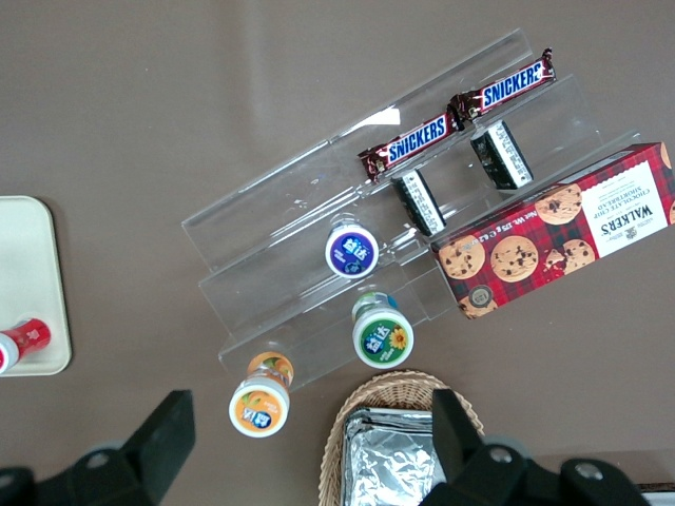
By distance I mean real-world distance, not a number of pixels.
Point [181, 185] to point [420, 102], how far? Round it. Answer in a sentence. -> The distance separating point [181, 185] and point [420, 102] is roughly 0.34 metres.
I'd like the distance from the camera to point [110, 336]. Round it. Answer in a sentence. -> Point [110, 336] has a depth from the camera of 0.60 metres.
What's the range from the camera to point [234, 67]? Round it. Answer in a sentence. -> Point [234, 67] has a depth from the camera of 0.54 metres.
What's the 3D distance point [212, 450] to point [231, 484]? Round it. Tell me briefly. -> Straight-line distance, point [212, 450] to point [231, 484]: 0.06 metres.
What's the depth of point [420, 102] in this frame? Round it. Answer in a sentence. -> The camera sees point [420, 102] at a depth of 0.55 metres.
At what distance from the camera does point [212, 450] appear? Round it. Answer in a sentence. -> Point [212, 450] is at a depth of 0.63 metres.
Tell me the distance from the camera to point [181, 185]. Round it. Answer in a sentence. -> From the viewpoint of this photo, point [181, 185] is 0.56 metres away.
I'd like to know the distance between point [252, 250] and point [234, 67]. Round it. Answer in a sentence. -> The segment joining point [252, 250] and point [234, 67] has a length of 0.24 metres.
